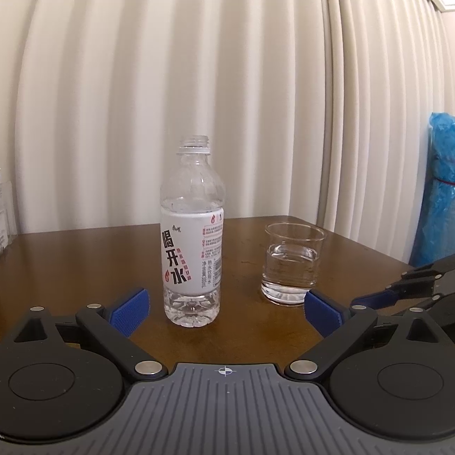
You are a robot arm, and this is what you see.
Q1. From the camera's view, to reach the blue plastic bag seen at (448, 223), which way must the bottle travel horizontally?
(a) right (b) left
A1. a

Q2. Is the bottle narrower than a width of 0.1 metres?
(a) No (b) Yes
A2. b

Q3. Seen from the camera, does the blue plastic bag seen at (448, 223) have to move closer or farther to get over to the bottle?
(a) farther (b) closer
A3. b

